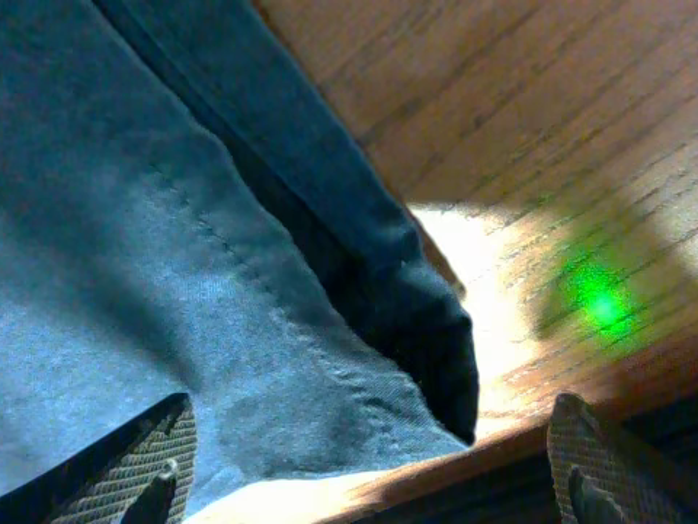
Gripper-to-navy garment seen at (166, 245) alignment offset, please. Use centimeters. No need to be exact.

3 cm left / 4 cm up.

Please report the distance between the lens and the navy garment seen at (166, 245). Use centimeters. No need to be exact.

Approximately 8 cm.

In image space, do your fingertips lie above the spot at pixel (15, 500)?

Yes.

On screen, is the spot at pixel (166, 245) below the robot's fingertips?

No.

